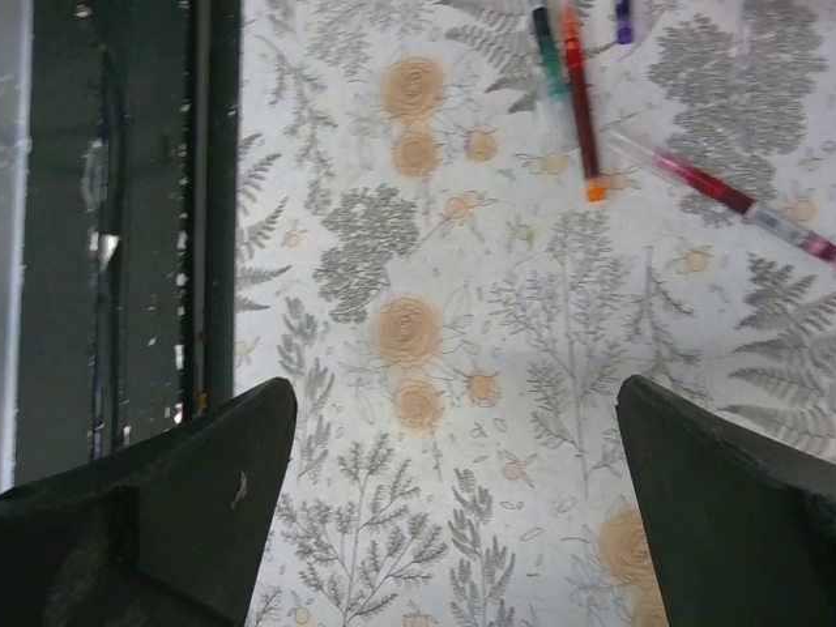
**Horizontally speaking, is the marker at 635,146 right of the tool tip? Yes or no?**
yes

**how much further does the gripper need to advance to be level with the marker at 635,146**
18.6 centimetres

